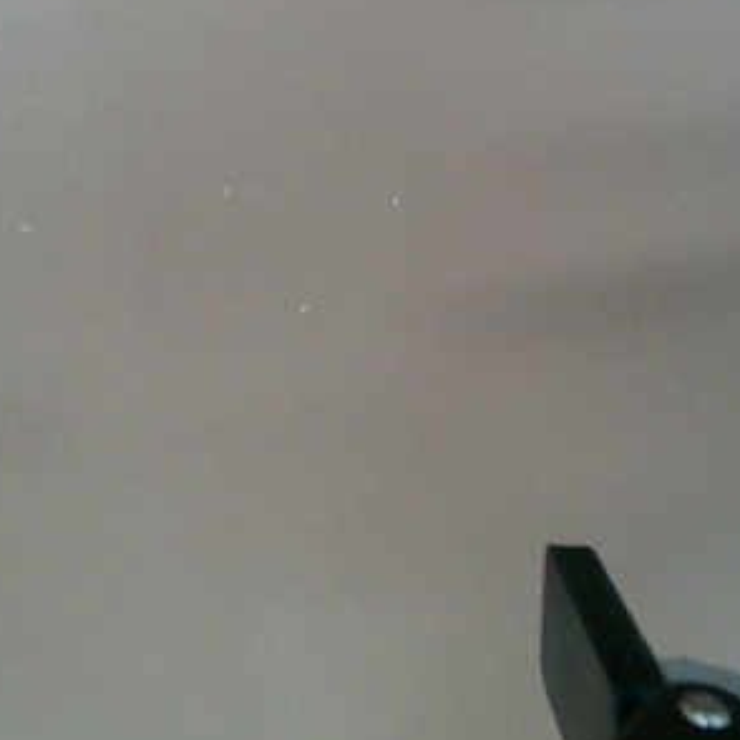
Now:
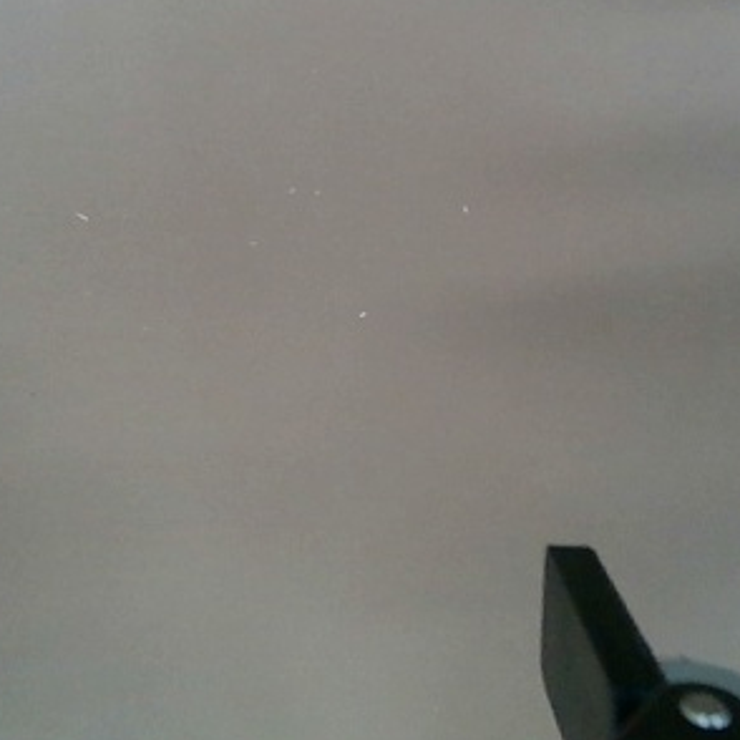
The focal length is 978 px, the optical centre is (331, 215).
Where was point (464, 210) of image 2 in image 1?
[395, 201]
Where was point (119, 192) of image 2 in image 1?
[59, 203]
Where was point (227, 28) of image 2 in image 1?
[152, 38]
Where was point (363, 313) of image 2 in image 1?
[304, 307]
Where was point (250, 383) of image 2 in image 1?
[199, 383]
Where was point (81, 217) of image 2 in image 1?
[24, 229]
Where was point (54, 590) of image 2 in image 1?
[23, 596]
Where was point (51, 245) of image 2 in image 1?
out of view
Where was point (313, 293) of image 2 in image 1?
[254, 290]
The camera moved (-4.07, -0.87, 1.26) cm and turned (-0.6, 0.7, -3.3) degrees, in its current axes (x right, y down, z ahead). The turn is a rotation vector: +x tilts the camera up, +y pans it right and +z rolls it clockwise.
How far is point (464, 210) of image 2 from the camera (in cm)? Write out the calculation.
In image 1: (395, 201)
Lens distortion: small
With the camera's turn undone = (395, 201) rotated by (0.6, -0.7, 3.3) degrees = (384, 194)
Shift in x = 384 - 464 = -80 px
Pixels from centre = 384 - 331 = 53 px
Depth = (focal length * move right - pixels from centre * move ahead) / shift = (978 * (-4.07) - 53 * 1.26) / (-80) = (-3980.46 - 66.78) / (-80) = -4047.24 / (-80) = 50.6 cm
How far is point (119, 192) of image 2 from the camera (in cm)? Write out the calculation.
In image 1: (59, 203)
Lens distortion: small
With the camera's turn undone = (59, 203) rotated by (0.6, -0.7, 3.3) degrees = (47, 177)
Shift in x = 47 - 119 = -72 px
Pixels from centre = 47 - 331 = -284 px
Depth = (focal length * move right - pixels from centre * move ahead) / shift = (978 * (-4.07) - (-284) * 1.26) / (-72) = (-3980.46 - (-357.84)) / (-72) = -3622.62 / (-72) = 50.3 cm
